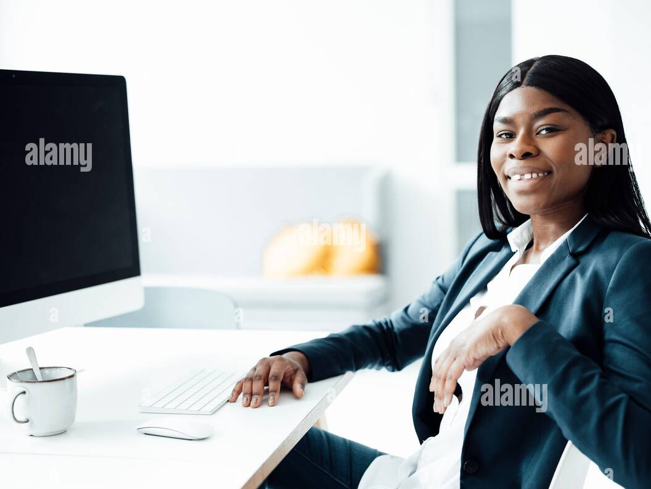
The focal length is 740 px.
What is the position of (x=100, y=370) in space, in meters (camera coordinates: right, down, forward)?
(-0.45, 0.25, 1.47)

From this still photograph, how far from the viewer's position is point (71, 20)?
5.16 meters

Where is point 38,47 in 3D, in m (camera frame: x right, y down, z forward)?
(-2.00, -1.37, 5.24)

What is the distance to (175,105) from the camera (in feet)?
16.6

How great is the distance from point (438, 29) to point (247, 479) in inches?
160

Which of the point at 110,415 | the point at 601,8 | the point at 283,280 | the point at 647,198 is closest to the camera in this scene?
the point at 110,415

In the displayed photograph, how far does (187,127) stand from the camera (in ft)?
16.6

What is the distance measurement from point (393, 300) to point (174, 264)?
4.97 feet

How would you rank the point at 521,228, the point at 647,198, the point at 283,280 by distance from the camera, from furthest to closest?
the point at 283,280 → the point at 647,198 → the point at 521,228

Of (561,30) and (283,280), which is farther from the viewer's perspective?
(283,280)

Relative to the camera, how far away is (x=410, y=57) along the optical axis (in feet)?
15.3

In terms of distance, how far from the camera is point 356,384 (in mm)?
4046

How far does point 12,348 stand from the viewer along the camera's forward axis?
166 cm

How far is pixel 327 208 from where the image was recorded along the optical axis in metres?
4.80

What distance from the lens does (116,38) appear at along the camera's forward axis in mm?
5131

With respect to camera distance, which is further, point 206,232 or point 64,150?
point 206,232

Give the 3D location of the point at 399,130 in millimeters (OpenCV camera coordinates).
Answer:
(472, -721, 4732)

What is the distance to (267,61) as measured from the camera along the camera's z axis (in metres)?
4.89

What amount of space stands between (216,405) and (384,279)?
3.49 m

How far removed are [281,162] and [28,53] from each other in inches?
78.5

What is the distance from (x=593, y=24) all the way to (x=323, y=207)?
6.48 feet

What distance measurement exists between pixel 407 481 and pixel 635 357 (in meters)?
0.47

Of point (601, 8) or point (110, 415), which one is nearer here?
point (110, 415)
